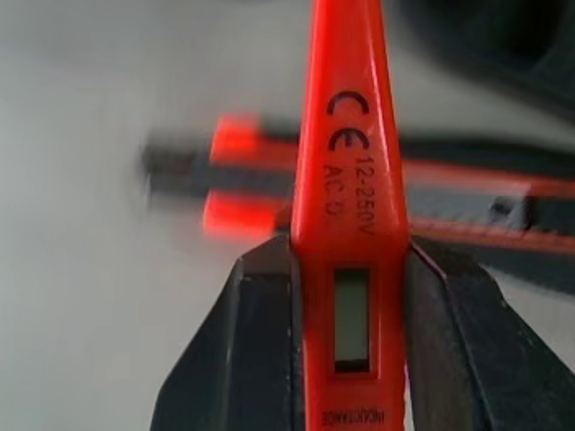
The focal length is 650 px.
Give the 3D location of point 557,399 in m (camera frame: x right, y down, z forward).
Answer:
(0.027, 0.018, 0.063)

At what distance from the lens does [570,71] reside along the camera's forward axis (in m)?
0.151

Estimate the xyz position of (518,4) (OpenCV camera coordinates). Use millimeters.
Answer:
(55, -51, 152)

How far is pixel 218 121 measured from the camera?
0.164m

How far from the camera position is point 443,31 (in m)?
0.151

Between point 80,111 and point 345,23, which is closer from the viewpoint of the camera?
point 345,23

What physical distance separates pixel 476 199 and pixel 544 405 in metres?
0.104

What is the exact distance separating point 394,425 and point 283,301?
0.117 ft

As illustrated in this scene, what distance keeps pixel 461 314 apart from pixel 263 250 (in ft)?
0.100

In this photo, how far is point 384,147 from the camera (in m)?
0.091

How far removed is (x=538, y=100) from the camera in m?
0.159

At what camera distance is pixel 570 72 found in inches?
5.94

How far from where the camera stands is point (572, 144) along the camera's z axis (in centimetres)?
16.7

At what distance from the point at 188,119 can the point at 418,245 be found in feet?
0.289

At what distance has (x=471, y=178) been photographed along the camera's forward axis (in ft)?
0.529

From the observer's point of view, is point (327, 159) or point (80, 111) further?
point (80, 111)

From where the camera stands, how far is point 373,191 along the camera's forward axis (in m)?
0.090

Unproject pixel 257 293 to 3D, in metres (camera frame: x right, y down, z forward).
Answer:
(-0.004, 0.009, 0.078)

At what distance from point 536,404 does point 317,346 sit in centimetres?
3.8
